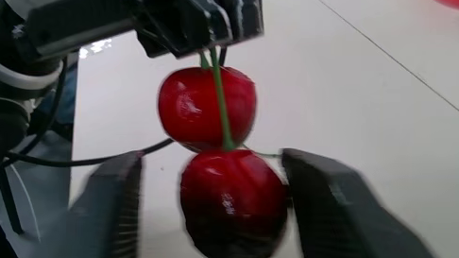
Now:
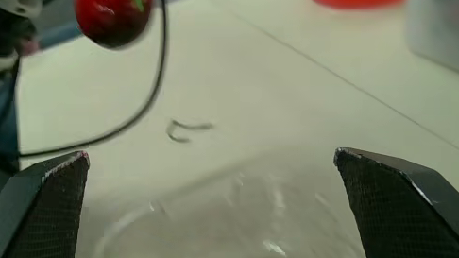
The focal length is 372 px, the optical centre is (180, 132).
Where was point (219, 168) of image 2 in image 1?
hidden
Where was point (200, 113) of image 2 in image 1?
[269, 137]
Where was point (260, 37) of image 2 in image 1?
[353, 40]
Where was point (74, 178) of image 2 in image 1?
on the gripper
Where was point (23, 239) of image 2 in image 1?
on the gripper
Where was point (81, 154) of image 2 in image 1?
on the gripper
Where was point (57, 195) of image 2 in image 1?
on the gripper
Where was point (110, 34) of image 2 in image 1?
moved
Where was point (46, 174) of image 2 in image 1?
on the gripper
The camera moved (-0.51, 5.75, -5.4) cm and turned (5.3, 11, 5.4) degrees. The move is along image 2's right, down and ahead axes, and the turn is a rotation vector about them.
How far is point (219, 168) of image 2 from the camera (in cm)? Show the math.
Match in image 1: hidden, so can't triangulate
Estimated depth ≈ 36.8 cm
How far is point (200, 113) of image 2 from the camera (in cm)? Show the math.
Match in image 1: (269, 137)
Lens distortion: small
Corrected for the turn = (269, 137) rotated by (-5.3, -11, -5.4) degrees = (198, 166)
Parallax in y = 166 − 113 = 53 px
Pixels from centre = 166 − 132 = 34 px
Depth = (focal length × move down − pixels from centre × move ahead) / parallax = (372 × 5.75 − 34 × (-5.4)) / 53 = (2139 − (-183.6)) / 53 = 2322.6 / 53 = 43.8 cm
